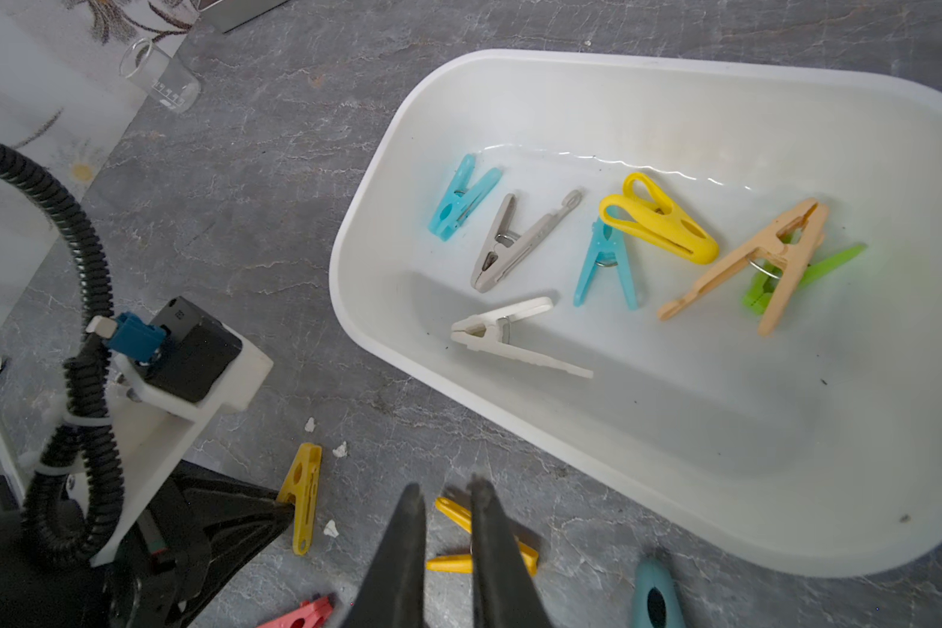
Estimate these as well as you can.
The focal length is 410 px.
Moving the yellow clothespin at pixel 456,562 toward the green clothespin at pixel 756,297: is that a move to the left or to the right in this view?
A) right B) left
A
vertically in the picture, does the green clothespin at pixel 756,297 go down or up to reach the yellow clothespin at pixel 456,562?
A) down B) up
A
